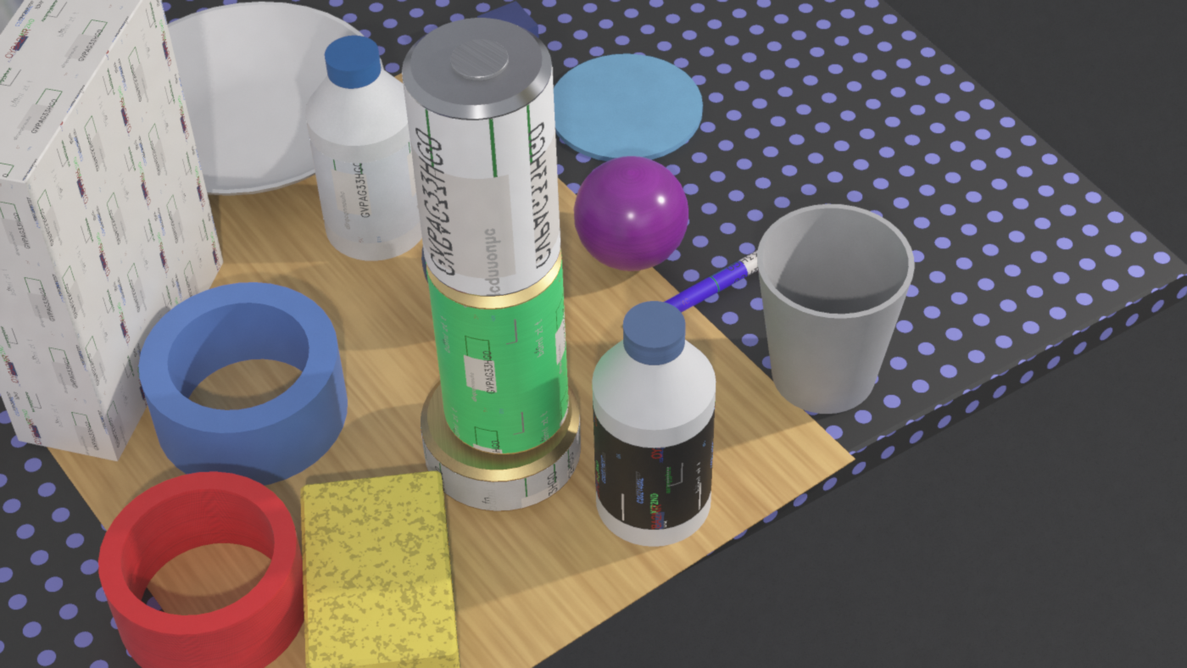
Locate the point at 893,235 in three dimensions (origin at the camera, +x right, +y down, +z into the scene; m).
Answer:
(0.160, -0.053, 1.051)

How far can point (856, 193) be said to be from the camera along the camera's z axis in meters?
1.20

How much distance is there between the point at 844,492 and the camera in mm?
1796

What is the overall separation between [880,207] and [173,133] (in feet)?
1.38

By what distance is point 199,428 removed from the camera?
3.377 feet

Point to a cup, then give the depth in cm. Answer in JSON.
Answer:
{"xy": [831, 280], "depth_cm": 109.5}

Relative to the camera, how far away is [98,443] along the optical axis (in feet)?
3.50

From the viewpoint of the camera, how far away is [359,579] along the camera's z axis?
0.98 metres

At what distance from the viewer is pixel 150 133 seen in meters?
1.04

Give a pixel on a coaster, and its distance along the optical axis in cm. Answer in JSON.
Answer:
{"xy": [626, 107], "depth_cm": 125.1}

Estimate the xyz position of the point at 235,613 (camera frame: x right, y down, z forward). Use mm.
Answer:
(-173, 135, 954)

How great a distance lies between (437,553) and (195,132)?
0.38 metres

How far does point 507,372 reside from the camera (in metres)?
0.98

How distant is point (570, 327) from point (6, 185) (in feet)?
1.12

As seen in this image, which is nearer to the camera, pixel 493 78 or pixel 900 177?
pixel 493 78

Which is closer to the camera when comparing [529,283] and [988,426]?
[529,283]

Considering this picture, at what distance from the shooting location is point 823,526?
1.77 m

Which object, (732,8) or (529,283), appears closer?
(529,283)

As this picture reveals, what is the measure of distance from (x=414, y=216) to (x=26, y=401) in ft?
0.81
